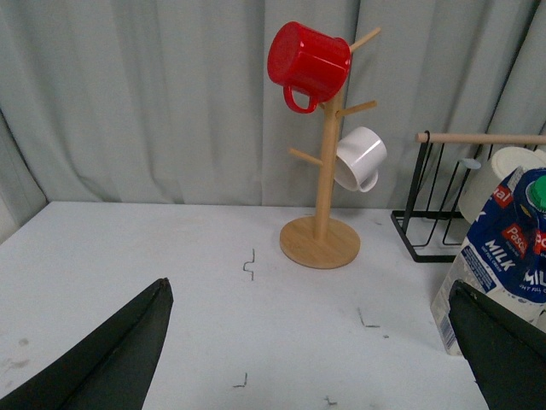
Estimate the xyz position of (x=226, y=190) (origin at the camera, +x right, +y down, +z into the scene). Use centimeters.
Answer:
(-8.3, -3.5, 61.0)

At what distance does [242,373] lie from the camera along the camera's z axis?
35.3 centimetres

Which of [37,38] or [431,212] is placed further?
[431,212]

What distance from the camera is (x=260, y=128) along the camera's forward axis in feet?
1.75

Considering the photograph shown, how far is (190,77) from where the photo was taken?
1.578 ft

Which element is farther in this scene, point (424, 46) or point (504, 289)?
point (424, 46)

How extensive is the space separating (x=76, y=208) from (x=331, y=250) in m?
0.46

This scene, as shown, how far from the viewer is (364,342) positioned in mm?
385

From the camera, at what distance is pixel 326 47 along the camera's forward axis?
14.24 inches

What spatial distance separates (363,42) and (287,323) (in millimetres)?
349

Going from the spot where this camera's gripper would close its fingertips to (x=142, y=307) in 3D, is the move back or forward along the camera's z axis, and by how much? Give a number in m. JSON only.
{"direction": "back", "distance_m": 0.018}

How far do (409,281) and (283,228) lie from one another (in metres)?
0.20

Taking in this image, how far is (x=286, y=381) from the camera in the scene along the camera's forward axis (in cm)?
34.6

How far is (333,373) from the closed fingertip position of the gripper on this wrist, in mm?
298

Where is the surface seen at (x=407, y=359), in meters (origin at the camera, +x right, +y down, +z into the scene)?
(0.147, 0.162, 0.369)

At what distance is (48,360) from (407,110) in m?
0.56

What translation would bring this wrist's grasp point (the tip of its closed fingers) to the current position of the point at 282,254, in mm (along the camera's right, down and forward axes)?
(6, 46, 414)

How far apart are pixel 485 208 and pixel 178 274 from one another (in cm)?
38.9

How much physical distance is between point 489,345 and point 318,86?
0.34m

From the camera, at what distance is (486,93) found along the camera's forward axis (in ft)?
1.63

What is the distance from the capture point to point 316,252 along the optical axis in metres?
0.50

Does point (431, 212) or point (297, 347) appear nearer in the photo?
point (297, 347)

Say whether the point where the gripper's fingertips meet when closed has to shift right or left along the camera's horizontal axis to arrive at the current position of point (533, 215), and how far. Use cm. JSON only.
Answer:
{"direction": "right", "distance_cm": 21.0}

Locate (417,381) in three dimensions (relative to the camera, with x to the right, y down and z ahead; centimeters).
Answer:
(14.9, 17.6, 34.7)

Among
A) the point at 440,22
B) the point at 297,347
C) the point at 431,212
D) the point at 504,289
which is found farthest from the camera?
the point at 431,212

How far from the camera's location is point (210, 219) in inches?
23.38

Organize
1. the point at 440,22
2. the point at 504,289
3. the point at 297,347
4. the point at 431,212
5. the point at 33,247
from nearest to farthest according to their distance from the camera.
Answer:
1. the point at 504,289
2. the point at 297,347
3. the point at 440,22
4. the point at 33,247
5. the point at 431,212
